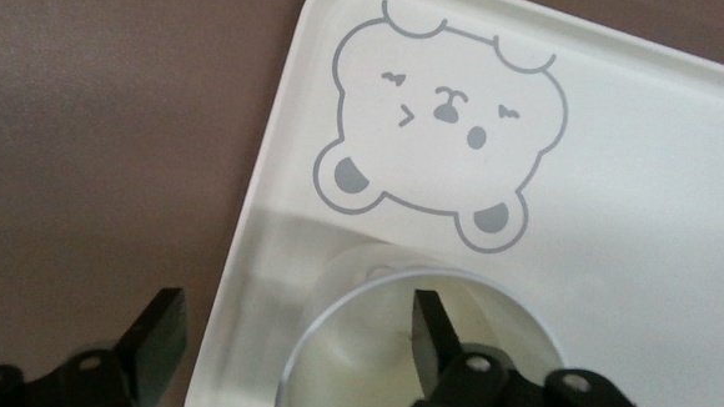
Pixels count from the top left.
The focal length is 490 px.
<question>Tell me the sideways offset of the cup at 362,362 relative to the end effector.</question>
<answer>right: 0.9 inches</answer>
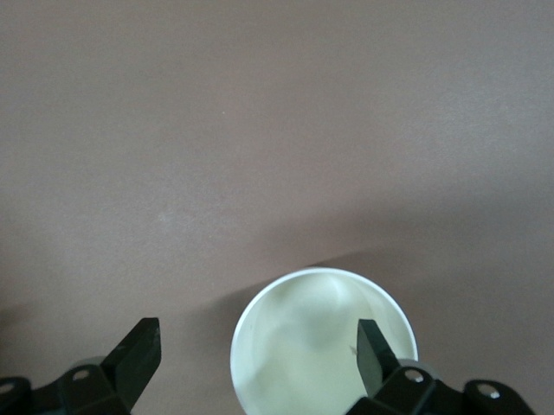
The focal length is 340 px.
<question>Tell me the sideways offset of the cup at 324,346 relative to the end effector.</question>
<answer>right: 1.5 inches</answer>
